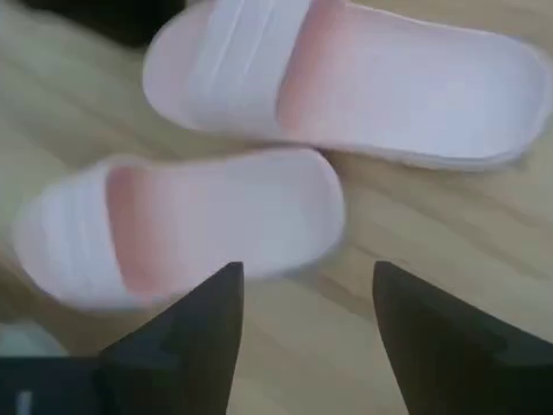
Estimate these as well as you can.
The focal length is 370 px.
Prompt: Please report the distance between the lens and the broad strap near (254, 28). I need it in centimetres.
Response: ~22.2 cm

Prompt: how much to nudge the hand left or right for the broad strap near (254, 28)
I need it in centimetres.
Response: left 2.5 cm

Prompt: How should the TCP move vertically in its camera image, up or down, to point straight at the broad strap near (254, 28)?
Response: up

